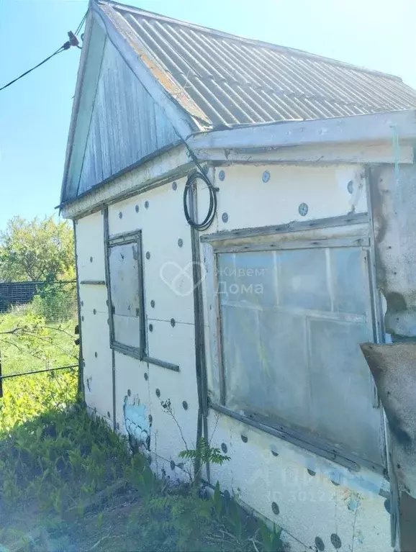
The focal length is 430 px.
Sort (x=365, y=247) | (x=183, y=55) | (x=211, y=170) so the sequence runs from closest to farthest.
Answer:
1. (x=365, y=247)
2. (x=211, y=170)
3. (x=183, y=55)

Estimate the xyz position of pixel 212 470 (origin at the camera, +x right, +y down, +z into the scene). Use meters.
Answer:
(0.04, 1.61, 3.59)

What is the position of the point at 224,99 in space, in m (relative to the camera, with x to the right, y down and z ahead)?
(0.15, -1.56, 3.84)

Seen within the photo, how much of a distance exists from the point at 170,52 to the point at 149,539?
4.42 metres

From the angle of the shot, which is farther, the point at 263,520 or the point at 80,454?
the point at 80,454

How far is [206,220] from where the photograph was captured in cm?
344

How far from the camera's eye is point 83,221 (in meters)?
6.43

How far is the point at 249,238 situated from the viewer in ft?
10.1

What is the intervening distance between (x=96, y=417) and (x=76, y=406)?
733 mm

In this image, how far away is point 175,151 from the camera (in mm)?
3643

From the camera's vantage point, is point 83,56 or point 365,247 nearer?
point 365,247

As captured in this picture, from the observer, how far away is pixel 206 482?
3639 millimetres

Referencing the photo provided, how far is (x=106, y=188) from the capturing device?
17.0 feet

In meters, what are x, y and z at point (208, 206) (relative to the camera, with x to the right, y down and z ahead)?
(0.00, -0.55, 3.47)

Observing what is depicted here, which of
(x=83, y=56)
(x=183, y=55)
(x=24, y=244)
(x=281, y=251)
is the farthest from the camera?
(x=24, y=244)

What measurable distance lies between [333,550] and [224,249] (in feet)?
6.83

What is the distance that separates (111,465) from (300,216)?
3.59 metres

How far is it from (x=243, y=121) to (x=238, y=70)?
1436mm

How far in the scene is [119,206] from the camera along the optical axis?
515 centimetres

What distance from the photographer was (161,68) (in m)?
4.02

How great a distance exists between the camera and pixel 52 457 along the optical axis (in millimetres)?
4965

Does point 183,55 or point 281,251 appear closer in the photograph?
point 281,251

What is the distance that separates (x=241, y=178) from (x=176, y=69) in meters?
1.73
